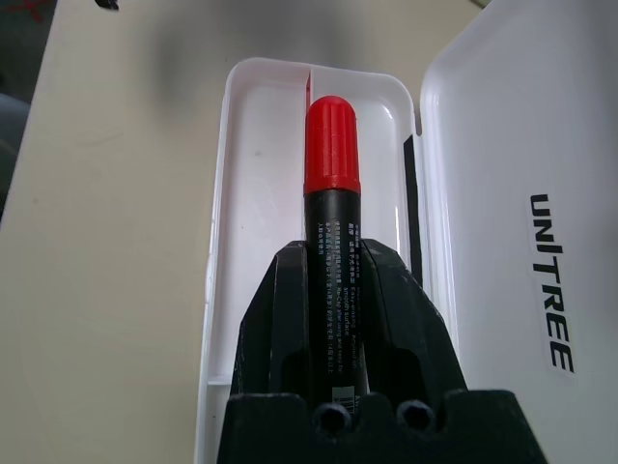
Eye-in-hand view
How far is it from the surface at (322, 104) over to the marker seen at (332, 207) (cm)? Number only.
3.6
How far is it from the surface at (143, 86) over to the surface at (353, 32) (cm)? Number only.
11.0
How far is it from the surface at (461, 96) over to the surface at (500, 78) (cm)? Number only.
2.0
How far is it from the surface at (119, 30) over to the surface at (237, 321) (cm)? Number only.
14.9
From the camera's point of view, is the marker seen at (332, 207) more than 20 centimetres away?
No
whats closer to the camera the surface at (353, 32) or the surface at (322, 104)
surface at (322, 104)
